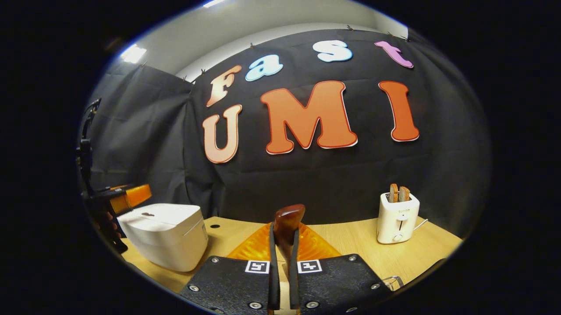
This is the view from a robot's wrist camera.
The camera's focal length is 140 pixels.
closest between the surface at [221, 147] and the surface at [290, 173] = surface at [290, 173]
d_depth(the surface at [251, 201], the surface at [311, 148]) (metres) = 0.096
spatial distance the surface at [251, 201] to the surface at [208, 159] (metres) = 0.344
depth reading for the surface at [179, 128] (metres) = 0.837
closest between the surface at [208, 159] and the surface at [249, 151] = surface at [249, 151]
distance the surface at [249, 151] to the surface at [221, 147] (metres) = 0.173
